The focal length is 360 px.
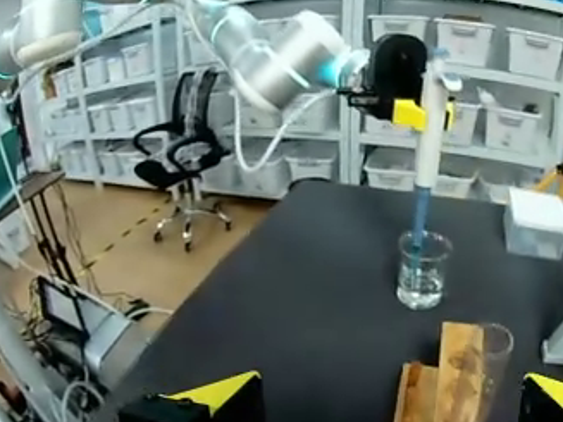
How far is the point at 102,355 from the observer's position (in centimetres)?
98.6

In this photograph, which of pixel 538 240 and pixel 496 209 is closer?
pixel 538 240

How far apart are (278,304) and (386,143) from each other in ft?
5.24

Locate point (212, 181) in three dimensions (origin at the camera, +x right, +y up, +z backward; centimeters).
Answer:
(-49.6, 20.9, -255.6)

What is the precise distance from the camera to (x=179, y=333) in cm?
44.5

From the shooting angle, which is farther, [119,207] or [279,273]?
[119,207]

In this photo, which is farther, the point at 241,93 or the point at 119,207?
the point at 119,207

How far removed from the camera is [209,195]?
271.1 cm

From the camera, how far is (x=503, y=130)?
153.4 centimetres

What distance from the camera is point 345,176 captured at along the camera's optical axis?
2087 mm

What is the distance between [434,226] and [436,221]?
0.02 metres

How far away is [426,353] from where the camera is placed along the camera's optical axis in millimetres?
359

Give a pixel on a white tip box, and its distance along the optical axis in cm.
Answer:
(541, 216), 47.1 cm

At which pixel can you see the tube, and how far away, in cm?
[470,391], 14.1 cm

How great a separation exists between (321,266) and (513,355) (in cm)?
30.1

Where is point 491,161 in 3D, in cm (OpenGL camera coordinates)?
(120.8, 32.4, -186.8)

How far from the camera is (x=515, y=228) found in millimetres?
481

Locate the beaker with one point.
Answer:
(424, 267)

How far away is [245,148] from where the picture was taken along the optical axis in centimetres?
247.1

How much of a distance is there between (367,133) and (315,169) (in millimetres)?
403
